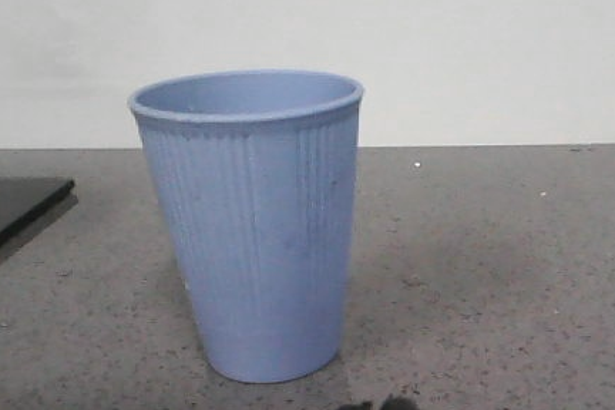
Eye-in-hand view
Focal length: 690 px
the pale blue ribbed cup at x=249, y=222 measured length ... 12.6 centimetres.
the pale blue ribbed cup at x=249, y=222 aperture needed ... 6.6 centimetres.
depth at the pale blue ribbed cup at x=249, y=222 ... 23.4 centimetres.
